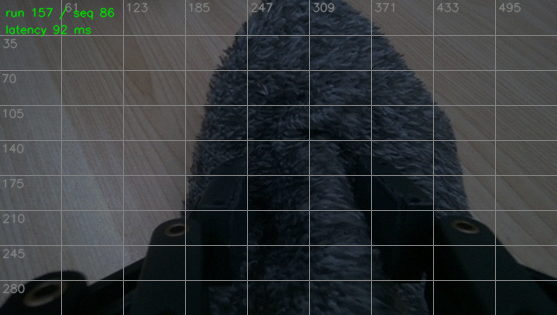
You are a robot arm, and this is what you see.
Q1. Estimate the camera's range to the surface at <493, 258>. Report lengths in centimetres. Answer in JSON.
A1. {"answer_cm": 5.5}

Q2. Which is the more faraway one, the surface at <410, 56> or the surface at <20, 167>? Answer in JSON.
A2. {"answer": "surface at <410, 56>"}

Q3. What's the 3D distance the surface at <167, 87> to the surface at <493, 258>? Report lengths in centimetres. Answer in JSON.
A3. {"answer_cm": 15.1}

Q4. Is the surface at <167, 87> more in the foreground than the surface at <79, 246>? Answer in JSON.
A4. {"answer": false}

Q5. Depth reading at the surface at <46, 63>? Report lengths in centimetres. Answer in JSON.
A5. {"answer_cm": 15.3}

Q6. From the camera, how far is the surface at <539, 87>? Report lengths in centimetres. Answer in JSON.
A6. {"answer_cm": 17.3}

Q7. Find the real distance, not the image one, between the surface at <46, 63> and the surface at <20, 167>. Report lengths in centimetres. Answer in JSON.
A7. {"answer_cm": 6.2}

